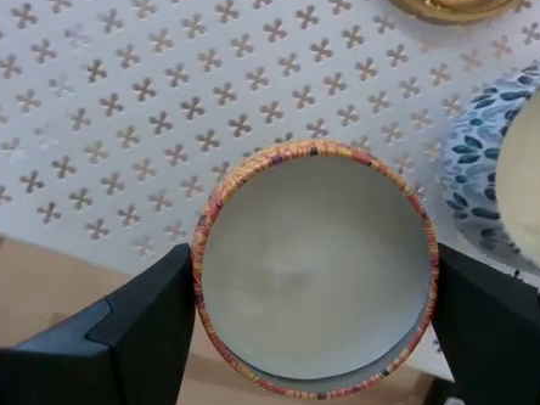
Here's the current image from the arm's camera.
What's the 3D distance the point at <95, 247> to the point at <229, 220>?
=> 6.4 cm
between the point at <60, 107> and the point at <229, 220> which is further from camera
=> The point at <60, 107>
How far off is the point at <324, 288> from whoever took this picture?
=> 10.0 cm
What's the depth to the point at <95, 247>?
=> 13.5 cm
